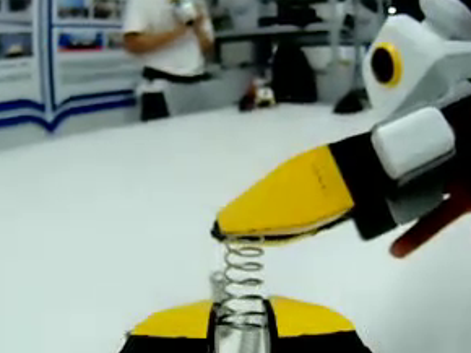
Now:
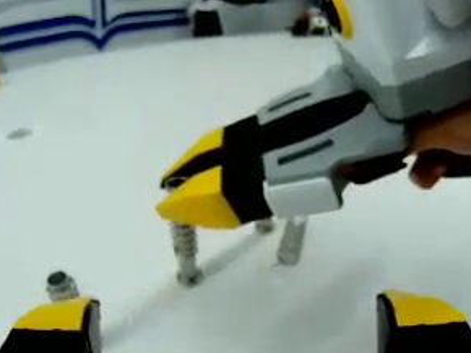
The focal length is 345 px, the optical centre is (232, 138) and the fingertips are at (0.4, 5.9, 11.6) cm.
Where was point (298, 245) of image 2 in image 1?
[257, 349]
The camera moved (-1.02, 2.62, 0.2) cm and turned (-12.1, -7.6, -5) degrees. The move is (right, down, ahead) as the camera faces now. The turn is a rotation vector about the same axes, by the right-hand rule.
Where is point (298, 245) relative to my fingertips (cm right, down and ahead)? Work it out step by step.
Match in image 1: (257, 349)
Lens distortion: too large to triangulate
Depth by eye ≈ 24.3 cm
Right of the camera ≈ 4.9 cm
Down from the camera ≈ 7.9 cm
From the fingertips = (right, down, depth) − fingertips = (4.9, 7.9, 24.3) − (0.4, 5.9, 11.6) = (4.5, 2.0, 12.7) cm
If I closed now, would that point be between the fingertips? no
